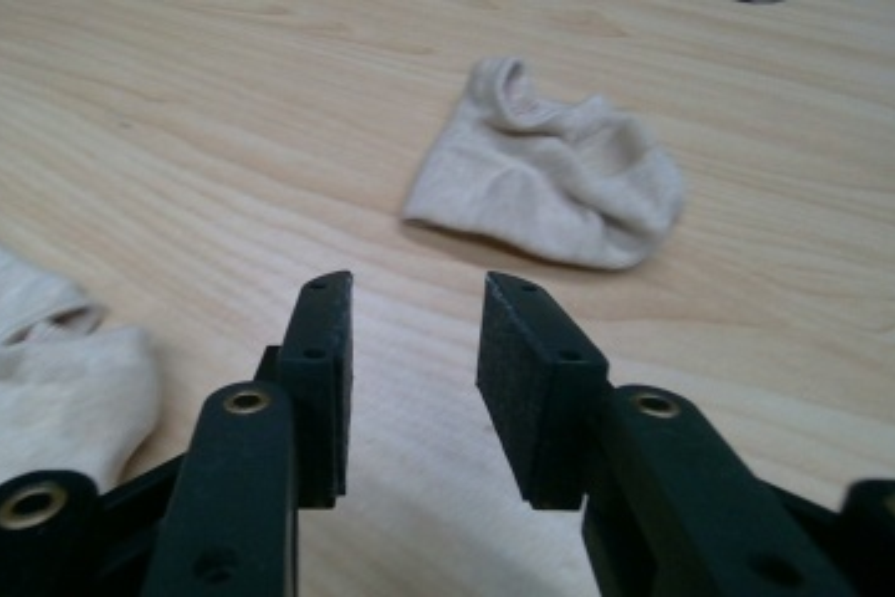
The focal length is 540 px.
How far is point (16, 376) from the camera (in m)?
0.144
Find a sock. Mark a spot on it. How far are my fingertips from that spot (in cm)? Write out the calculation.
Where the fingertips would meet: at (414, 329), depth ≈ 11.2 cm
Sock: at (550, 177), depth ≈ 18.9 cm
Forward = object depth − fingertip depth = 18.9 − 11.2 = 7.7 cm
Right of the fingertips ≈ 5.4 cm
Down from the fingertips ≈ -4.9 cm
Total distance = √(forward² + right² + down²) = √(7.7² + 5.4² + (-4.9)²) = 10.6 cm
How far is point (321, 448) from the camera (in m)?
0.076
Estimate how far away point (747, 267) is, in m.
0.179
